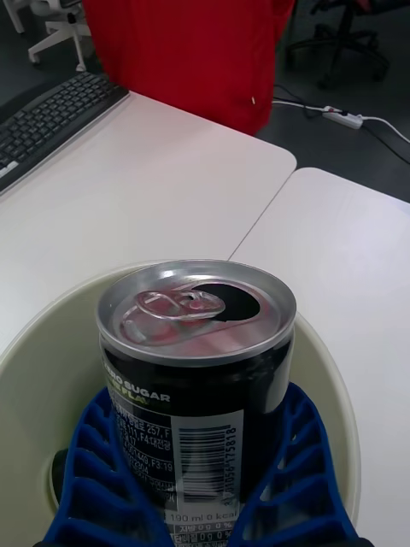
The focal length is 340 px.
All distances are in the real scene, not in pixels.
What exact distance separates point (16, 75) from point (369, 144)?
2291 mm

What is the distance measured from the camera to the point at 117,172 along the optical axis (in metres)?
0.606

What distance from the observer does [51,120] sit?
649 millimetres

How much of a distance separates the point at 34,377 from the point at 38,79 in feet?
8.504

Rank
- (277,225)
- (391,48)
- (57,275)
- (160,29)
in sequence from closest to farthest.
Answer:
(57,275) → (277,225) → (160,29) → (391,48)

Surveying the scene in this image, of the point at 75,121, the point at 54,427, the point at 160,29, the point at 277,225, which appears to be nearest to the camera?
the point at 54,427

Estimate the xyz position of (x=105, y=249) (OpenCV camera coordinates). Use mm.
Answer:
(-151, -39, 516)

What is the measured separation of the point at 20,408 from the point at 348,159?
1.910 m

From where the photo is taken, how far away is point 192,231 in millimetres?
531

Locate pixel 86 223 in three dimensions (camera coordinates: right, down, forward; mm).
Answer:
(-191, -84, 545)

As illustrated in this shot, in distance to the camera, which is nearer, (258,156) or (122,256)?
(122,256)

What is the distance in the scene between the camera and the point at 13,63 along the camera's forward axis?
2.317 m

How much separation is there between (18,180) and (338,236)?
55.9 centimetres

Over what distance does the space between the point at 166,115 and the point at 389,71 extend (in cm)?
217.6

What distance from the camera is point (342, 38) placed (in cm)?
209.9

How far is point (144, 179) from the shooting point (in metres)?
0.594

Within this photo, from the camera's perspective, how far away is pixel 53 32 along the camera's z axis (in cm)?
234.6

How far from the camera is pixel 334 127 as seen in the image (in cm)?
190.1

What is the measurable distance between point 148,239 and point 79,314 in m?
0.299

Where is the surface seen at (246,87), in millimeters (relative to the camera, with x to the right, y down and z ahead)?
(86, -378, 672)

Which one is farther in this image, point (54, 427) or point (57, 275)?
point (57, 275)

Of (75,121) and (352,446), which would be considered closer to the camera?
(352,446)

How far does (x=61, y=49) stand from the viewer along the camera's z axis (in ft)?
7.838
